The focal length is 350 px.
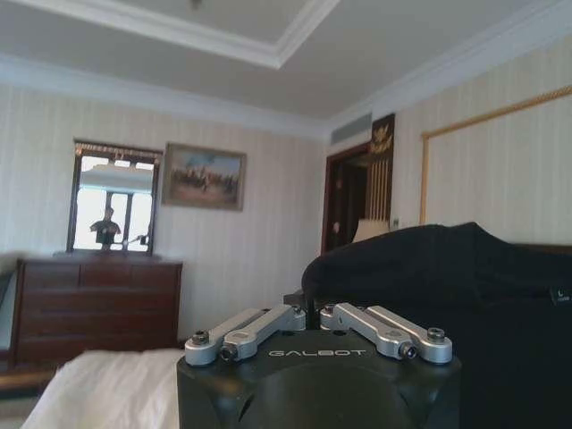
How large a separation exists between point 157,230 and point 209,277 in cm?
68.2

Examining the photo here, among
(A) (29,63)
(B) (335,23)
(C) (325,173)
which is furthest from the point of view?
(C) (325,173)

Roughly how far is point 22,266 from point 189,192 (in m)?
1.462

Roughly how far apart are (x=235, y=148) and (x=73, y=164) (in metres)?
1.472

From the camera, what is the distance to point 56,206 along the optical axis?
3.018 m

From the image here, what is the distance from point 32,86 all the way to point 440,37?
321.8 centimetres

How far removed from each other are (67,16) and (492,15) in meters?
2.606

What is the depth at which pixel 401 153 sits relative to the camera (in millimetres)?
2856

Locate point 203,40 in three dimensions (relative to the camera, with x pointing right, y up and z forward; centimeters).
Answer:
(-60.6, 129.1, 254.2)

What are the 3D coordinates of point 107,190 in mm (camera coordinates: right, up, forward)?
(-1610, 253, 3156)

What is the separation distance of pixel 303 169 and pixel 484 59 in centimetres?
208.7

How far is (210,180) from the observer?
11.590 feet

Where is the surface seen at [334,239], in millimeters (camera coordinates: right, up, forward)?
(524, -221, 3890)

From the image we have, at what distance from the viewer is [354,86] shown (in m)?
3.050

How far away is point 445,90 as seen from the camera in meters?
2.488

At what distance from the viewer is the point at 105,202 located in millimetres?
3147

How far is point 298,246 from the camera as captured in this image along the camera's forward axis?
390.1 cm

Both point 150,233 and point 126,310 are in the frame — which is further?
point 150,233

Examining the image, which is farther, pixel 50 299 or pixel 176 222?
pixel 176 222

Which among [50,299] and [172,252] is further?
[172,252]

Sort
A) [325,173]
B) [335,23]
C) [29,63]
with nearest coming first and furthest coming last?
[335,23] < [29,63] < [325,173]

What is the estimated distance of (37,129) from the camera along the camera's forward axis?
117.03 inches

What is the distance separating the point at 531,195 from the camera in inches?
73.64
